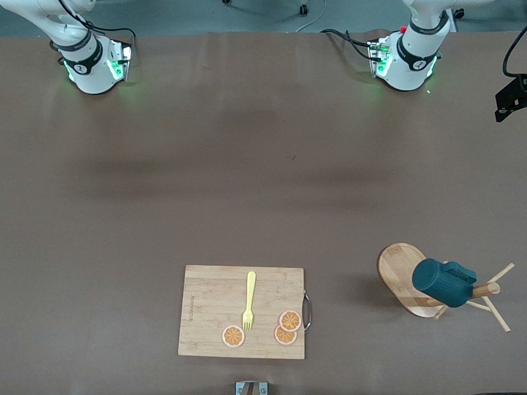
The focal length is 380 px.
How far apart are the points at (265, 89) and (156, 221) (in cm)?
57.2
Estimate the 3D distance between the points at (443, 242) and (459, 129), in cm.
40.0
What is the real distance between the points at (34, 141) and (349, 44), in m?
1.123
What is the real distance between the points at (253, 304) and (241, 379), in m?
0.188
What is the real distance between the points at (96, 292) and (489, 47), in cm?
153.3
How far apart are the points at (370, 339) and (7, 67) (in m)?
1.478
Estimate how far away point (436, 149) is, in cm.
119.8
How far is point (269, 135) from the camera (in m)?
1.227
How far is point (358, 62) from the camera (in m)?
1.322
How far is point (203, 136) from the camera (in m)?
1.229
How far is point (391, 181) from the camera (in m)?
1.160
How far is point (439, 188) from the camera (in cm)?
114.9
